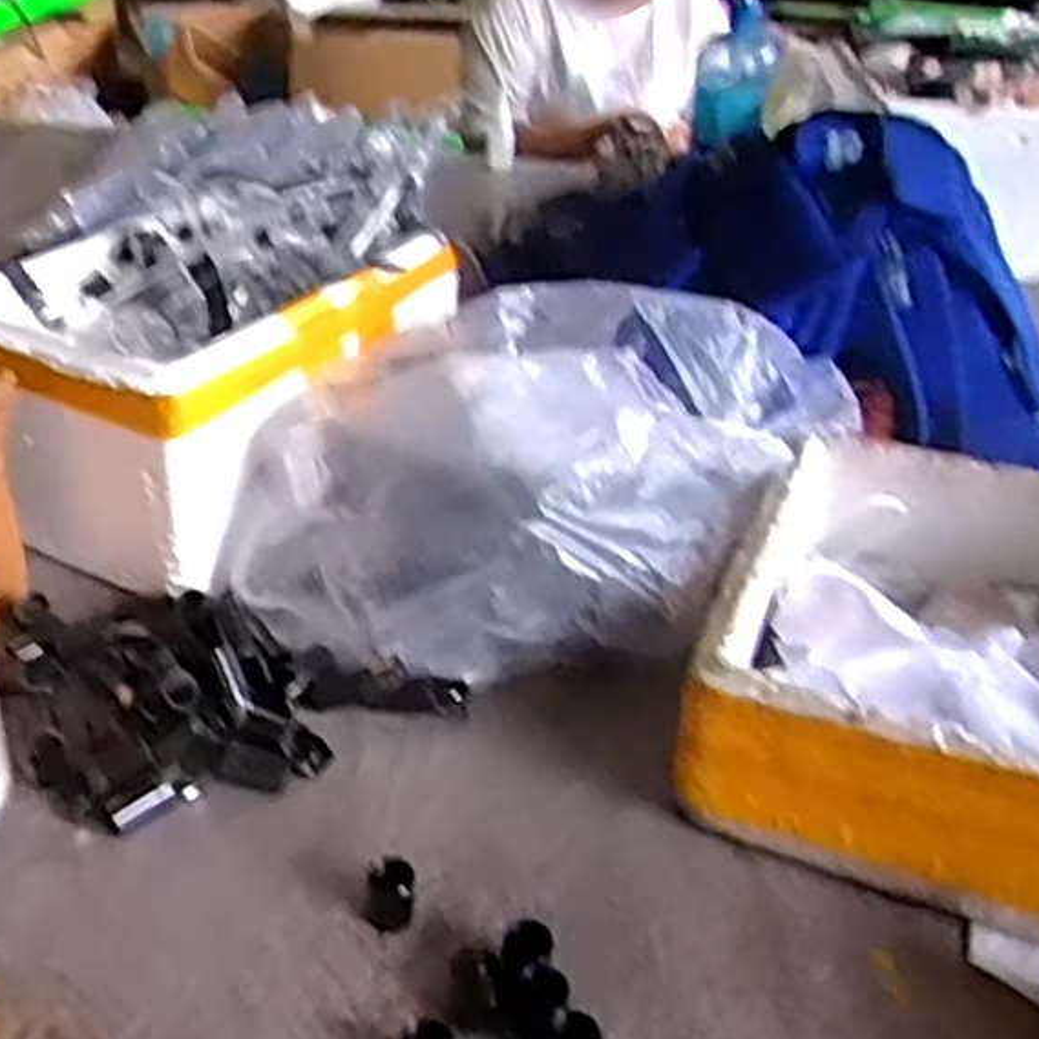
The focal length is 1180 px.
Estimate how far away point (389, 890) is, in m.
0.547
